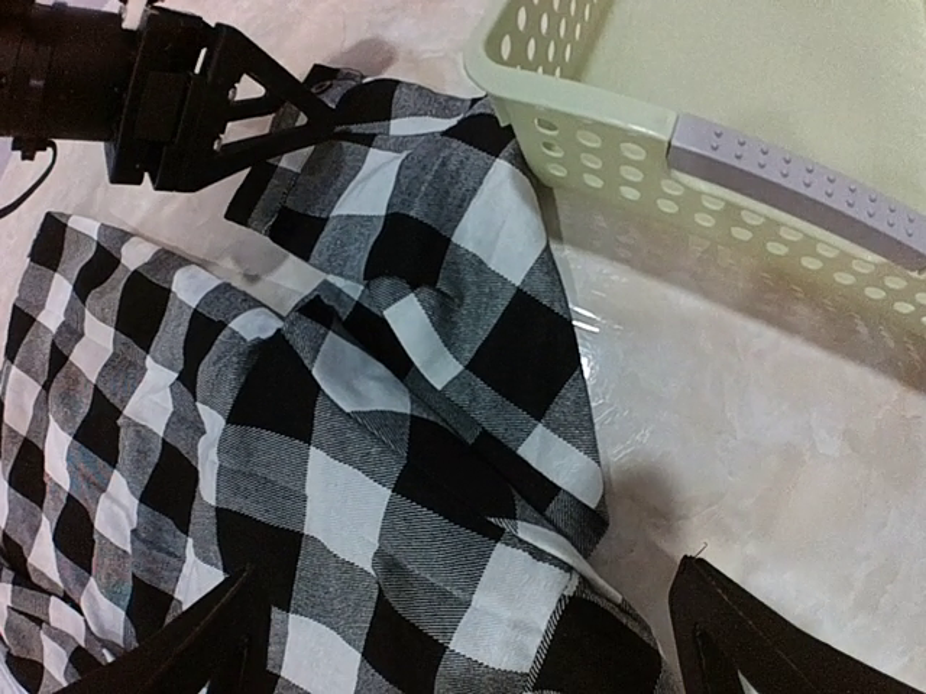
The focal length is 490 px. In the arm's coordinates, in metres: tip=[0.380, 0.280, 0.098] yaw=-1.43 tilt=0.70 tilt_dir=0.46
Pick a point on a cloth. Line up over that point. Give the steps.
Cloth: at (381, 444)
Where the gripper would land: (514, 552)
Offset right in the picture ≈ -0.044 m
Offset up in the picture ≈ 0.036 m
Picture right, in the arm's axes = (cos(yaw), sin(yaw)) = (cos(-1.43), sin(-1.43)) = (0.140, -0.990)
Picture up, in the arm's axes = (-sin(yaw), cos(yaw)) = (0.990, 0.140)
Move = offset right × picture right + offset up × picture up = -0.044 × (0.140, -0.990) + 0.036 × (0.990, 0.140) = (0.029, 0.049) m
Goal = tip + move = (0.380, 0.280) + (0.029, 0.049) = (0.409, 0.329) m
Length of the move = √(0.029² + 0.049²) = 0.057 m
Lined up before moving (within 0.02 m)? 0.057 ≥ 0.02, so no
